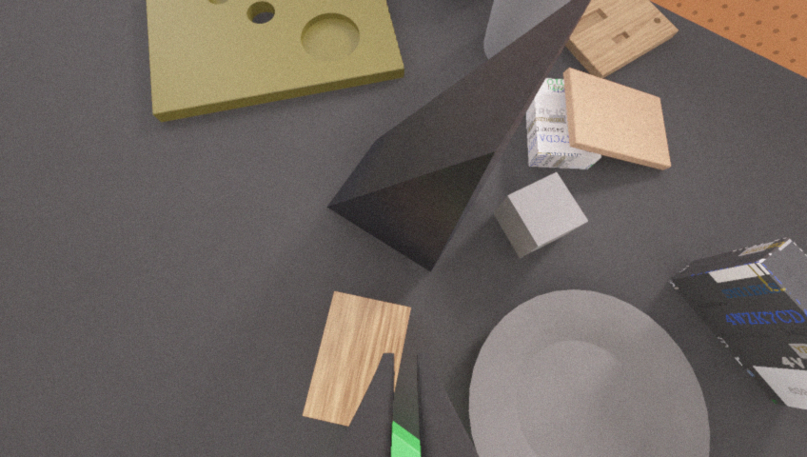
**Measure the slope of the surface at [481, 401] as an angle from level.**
around 16 deg

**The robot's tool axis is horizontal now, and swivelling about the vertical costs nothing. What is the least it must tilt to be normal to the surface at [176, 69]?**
around 90 deg

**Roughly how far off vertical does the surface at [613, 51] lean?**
around 90 deg

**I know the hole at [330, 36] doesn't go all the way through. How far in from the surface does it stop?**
around 0.006 m

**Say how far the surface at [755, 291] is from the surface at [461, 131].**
around 0.204 m

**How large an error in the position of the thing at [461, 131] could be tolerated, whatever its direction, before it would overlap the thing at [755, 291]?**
around 0.142 m

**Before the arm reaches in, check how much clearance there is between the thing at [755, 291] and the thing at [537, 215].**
around 0.075 m

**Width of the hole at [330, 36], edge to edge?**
around 0.046 m

